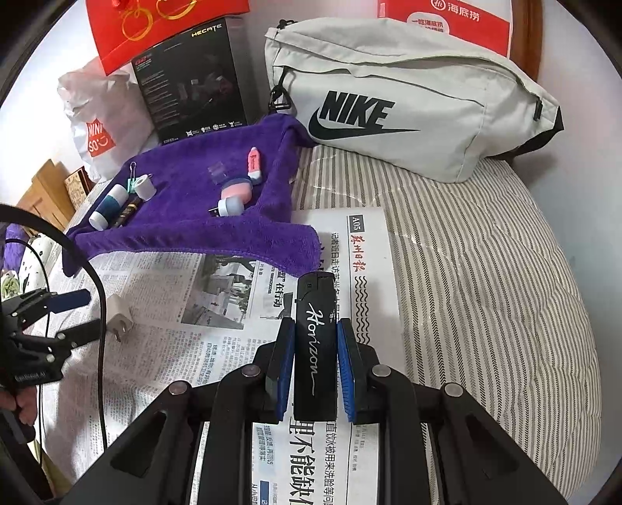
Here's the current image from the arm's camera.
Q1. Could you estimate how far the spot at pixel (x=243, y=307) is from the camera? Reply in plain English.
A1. 18.3 cm.

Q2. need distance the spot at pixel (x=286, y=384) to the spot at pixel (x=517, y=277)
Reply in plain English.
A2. Straight line: 23.4 cm.

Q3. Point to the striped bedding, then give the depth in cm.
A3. (x=485, y=272), 18.3 cm

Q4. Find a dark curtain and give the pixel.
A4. I don't see any dark curtain in this image.

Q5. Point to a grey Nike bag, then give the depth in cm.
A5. (x=408, y=113), 20.5 cm

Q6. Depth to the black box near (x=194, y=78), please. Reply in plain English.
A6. That's 28.5 cm.

